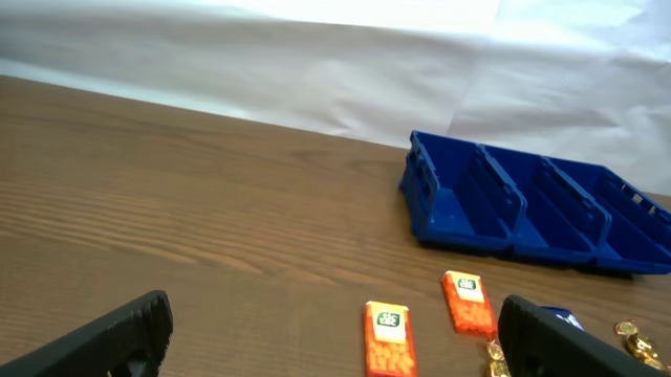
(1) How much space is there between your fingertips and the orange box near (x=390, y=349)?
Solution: 0.200 metres
